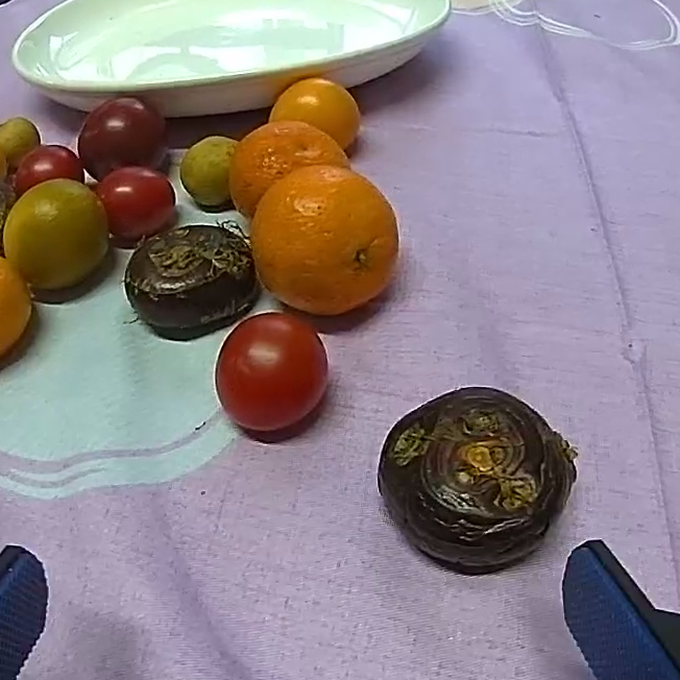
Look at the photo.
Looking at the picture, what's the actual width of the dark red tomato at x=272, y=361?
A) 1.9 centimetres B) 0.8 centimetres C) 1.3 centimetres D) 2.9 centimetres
D) 2.9 centimetres
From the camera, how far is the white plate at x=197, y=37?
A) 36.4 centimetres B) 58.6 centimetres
A) 36.4 centimetres
